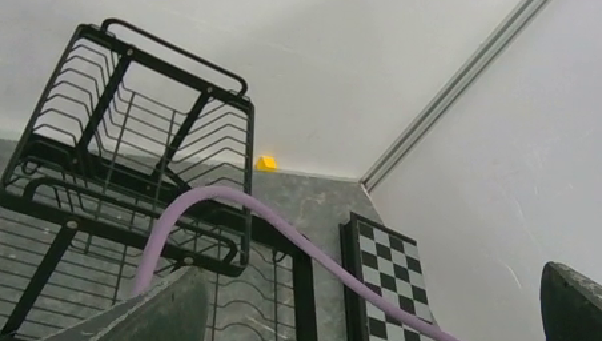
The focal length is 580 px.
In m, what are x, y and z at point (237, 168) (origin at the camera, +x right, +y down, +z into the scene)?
(-0.102, -0.002, 0.992)

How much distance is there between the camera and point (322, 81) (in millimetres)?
991

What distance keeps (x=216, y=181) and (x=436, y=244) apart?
44.2cm

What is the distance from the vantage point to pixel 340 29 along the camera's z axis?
36.06 inches

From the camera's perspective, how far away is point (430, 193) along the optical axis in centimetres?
113.5

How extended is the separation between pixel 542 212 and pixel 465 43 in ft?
1.110

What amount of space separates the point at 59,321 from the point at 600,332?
2.147 feet

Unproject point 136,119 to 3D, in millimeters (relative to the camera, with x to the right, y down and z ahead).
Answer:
(-241, -75, 907)

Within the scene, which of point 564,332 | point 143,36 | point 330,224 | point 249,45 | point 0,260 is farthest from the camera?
point 330,224

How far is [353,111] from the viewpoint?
1.075 m

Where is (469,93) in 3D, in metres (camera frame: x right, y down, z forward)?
(0.326, -0.148, 1.089)

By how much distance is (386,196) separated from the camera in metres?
1.226

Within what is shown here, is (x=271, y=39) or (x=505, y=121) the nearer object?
(x=271, y=39)

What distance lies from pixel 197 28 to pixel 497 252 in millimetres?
622

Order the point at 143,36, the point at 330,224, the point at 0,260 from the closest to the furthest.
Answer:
the point at 0,260, the point at 143,36, the point at 330,224

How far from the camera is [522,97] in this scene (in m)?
0.997

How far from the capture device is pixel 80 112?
853 mm

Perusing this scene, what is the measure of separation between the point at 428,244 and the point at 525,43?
0.423m

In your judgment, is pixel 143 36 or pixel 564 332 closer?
pixel 564 332

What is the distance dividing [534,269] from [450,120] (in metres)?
0.339

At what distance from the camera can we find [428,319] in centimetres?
96.7

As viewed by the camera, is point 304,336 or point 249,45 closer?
point 304,336

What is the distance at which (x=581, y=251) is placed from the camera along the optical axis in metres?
0.878
